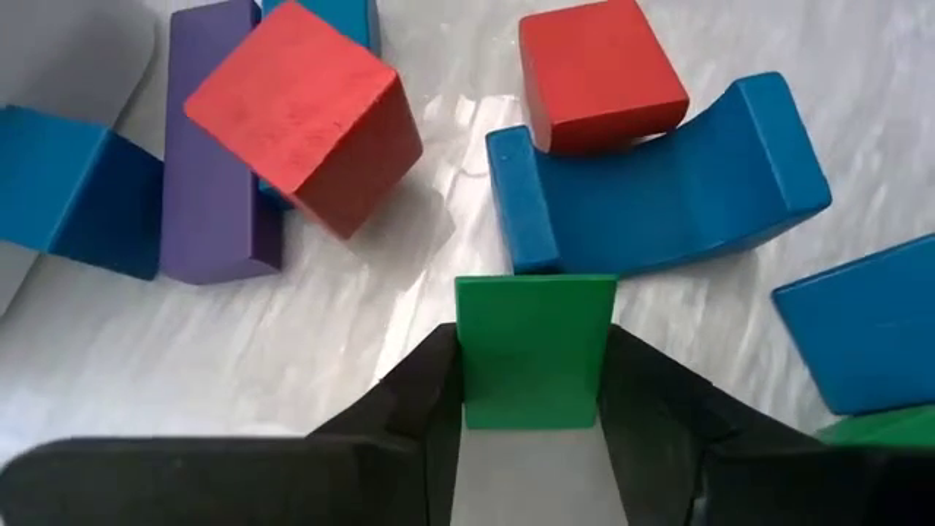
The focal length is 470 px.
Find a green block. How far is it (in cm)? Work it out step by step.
Position in the image: (533, 351)
Endpoints: (462, 352), (604, 352)
Size in the image = 604 - 462 = 142 px
True size ≈ 2.8 cm
Depth = focal length · true size / size in the image = 470 · 2.8 / 142 = 9.3 cm
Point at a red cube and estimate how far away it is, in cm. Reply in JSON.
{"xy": [599, 73], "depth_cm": 10.4}
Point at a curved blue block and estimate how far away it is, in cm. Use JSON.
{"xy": [672, 190], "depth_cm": 10.7}
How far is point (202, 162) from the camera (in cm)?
11.5
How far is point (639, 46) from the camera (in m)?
0.105
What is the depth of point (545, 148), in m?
0.113
